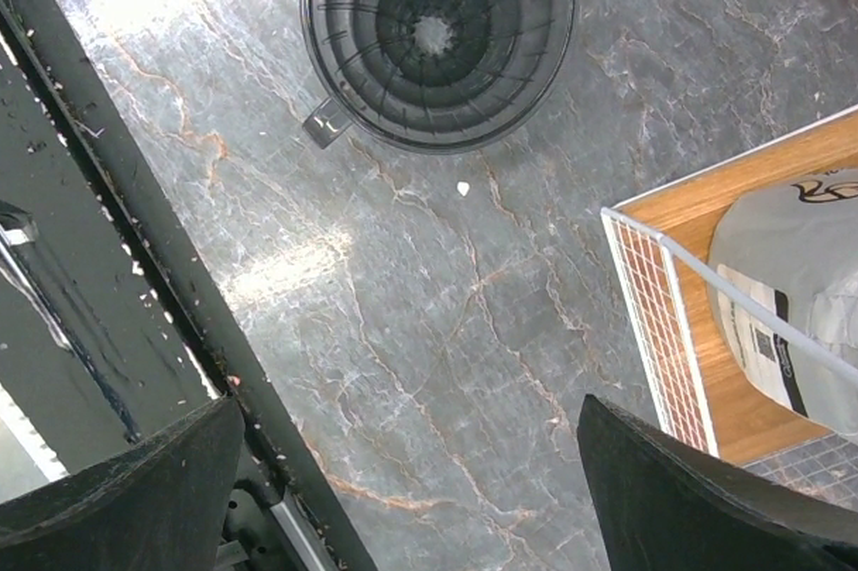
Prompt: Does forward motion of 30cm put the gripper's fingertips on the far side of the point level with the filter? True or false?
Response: True.

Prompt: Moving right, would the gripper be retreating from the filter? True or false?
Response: False.

